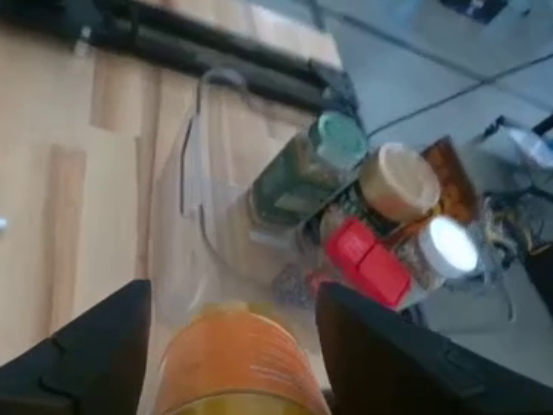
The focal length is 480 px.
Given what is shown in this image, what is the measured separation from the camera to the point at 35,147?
0.34 m

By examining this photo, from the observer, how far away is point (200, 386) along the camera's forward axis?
0.08 m

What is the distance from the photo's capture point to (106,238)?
1.109 feet

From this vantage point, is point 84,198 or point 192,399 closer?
point 192,399

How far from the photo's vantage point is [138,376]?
9.0 centimetres

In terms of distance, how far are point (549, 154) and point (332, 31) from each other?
1348 mm

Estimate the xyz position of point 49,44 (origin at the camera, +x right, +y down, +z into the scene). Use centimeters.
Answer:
(-20.7, -14.9, 40.9)

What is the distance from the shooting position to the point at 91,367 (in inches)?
2.47

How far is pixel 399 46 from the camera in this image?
312.0 centimetres

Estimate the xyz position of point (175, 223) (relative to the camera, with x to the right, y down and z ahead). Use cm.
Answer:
(-8.3, 1.3, 38.0)

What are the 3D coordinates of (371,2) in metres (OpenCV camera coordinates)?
(0.609, -1.358, 3.304)

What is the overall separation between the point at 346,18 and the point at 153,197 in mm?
2862

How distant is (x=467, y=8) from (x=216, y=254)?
420.3 centimetres

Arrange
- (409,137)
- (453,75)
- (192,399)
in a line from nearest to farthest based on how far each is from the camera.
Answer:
1. (192,399)
2. (409,137)
3. (453,75)

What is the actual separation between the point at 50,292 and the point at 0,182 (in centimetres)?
9.1

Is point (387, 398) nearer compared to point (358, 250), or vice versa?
point (387, 398)

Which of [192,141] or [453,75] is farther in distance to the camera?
[453,75]

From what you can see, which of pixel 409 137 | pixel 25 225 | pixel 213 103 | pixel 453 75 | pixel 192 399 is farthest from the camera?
pixel 453 75

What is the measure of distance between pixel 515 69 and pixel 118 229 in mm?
4152

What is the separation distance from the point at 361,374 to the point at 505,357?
2098mm

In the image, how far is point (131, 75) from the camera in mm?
446

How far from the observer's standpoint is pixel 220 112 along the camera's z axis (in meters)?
0.49

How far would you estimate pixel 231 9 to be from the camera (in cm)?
60.7
